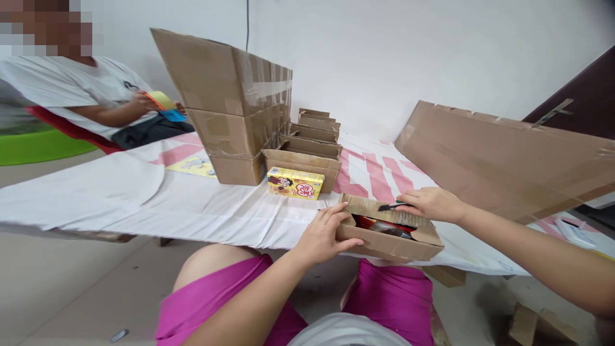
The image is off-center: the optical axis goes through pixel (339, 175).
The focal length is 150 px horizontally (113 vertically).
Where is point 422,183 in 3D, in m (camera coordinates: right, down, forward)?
(0.415, 0.056, 0.749)

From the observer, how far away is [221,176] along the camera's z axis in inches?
17.69

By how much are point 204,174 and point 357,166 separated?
0.61 metres

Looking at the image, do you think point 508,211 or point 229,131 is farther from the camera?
point 508,211

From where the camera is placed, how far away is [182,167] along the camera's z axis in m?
0.52

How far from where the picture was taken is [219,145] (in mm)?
376

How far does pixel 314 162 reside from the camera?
42.3cm

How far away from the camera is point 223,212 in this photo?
398 mm

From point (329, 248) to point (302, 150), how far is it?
37.7 cm

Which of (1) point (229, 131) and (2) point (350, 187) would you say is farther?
(2) point (350, 187)

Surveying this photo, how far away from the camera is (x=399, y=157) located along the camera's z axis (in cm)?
102.9

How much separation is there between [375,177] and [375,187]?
3.80 inches

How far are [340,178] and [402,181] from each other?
1.028ft

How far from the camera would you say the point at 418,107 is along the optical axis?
3.179 feet

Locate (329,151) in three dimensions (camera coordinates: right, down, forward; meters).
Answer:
(-0.033, -0.101, 0.486)

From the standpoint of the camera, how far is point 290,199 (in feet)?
1.58

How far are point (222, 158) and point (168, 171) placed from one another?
0.844 ft

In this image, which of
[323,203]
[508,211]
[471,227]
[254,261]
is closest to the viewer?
[471,227]

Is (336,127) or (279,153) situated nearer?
(279,153)

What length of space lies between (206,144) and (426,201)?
1.736 ft

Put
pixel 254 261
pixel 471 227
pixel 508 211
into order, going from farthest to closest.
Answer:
pixel 508 211, pixel 254 261, pixel 471 227

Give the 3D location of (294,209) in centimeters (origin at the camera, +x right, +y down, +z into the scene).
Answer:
(-13.5, 13.4, 45.3)

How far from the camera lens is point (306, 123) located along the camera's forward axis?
709 mm
